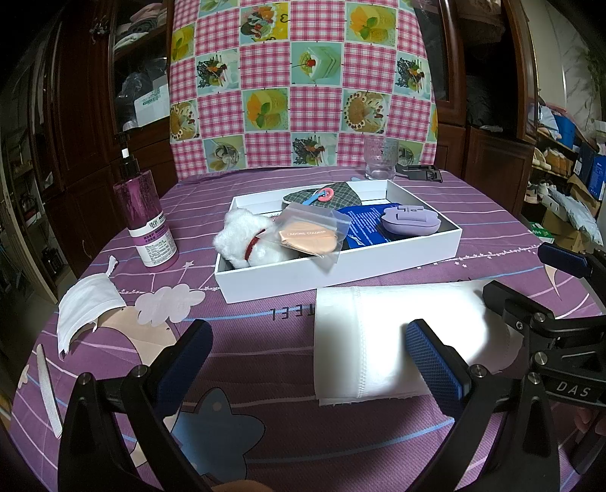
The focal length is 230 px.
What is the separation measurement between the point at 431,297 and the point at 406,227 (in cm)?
10.8

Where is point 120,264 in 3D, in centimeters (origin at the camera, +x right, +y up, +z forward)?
(-31.1, -1.7, 29.2)

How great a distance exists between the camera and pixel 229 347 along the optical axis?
17.5cm

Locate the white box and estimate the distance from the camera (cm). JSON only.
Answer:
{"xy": [341, 265], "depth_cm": 21.5}

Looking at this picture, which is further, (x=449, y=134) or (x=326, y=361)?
(x=449, y=134)

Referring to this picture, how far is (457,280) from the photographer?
0.217 m

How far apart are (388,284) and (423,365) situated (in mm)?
143

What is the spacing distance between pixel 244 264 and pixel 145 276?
0.172 meters

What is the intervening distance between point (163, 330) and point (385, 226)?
25.1 centimetres

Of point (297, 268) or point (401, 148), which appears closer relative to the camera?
point (297, 268)

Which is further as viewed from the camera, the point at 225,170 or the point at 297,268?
the point at 225,170

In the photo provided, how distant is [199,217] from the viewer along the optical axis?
1.332ft

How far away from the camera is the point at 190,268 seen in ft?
0.886

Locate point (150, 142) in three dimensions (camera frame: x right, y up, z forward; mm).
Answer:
(-502, 356, 550)

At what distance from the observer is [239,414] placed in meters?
0.126

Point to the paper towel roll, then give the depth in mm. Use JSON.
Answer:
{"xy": [398, 341], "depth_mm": 111}

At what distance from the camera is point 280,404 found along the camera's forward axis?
0.133m

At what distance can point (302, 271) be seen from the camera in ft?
0.688

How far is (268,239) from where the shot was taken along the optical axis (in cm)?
21.1
